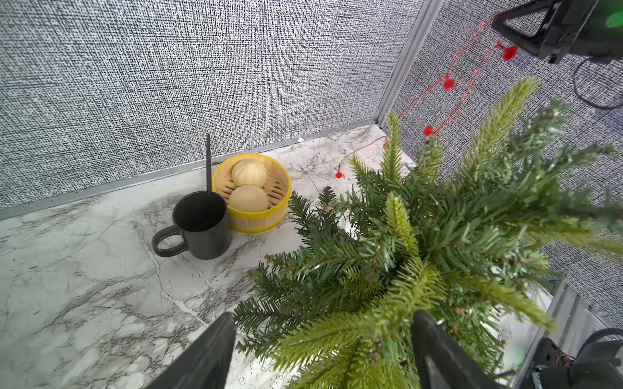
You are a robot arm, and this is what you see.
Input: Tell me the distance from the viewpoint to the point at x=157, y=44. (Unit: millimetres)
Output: 369 mm
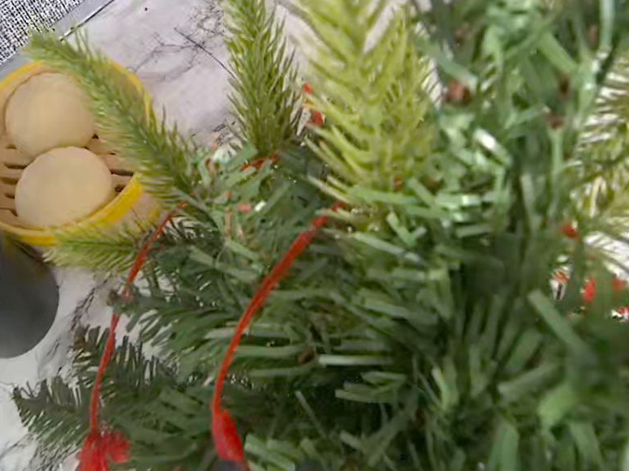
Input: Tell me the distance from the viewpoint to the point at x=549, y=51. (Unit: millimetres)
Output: 90 mm
